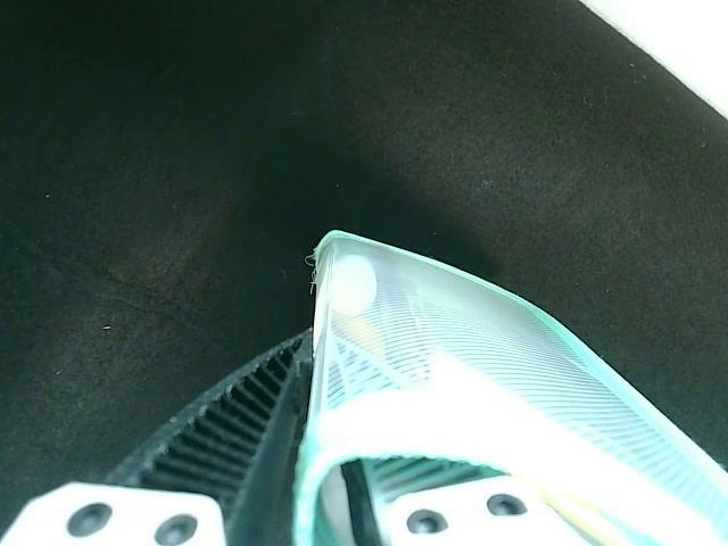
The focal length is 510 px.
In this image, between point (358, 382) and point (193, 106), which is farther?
point (193, 106)

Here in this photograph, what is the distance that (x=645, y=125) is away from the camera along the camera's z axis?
0.696 feet

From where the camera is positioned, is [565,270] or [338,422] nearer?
[338,422]

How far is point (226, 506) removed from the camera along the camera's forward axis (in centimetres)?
7.9

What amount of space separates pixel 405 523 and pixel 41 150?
18.5 centimetres

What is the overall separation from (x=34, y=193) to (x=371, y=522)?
0.176 m

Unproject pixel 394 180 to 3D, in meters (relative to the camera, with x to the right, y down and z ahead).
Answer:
(0.012, -0.035, 0.203)

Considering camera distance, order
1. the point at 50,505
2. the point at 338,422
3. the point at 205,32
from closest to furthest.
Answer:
the point at 50,505, the point at 338,422, the point at 205,32

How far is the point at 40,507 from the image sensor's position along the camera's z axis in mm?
69

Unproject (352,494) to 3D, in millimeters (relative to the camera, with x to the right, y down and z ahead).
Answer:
(-2, 41, 93)

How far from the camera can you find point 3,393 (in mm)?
196

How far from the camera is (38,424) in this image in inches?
7.86

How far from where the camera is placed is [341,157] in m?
0.200

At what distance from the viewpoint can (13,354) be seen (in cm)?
19.5

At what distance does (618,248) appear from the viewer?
0.218 m

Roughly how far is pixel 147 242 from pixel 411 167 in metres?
0.105

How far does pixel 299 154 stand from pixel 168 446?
0.437ft

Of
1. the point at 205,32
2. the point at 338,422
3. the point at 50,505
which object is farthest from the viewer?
the point at 205,32

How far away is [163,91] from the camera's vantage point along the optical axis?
7.43 inches

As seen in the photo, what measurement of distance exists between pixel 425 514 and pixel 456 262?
0.145 metres

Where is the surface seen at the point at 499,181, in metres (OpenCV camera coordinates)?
(0.055, -0.036, 0.209)

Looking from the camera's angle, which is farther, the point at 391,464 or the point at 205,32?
the point at 205,32

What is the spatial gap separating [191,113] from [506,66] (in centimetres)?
12.3
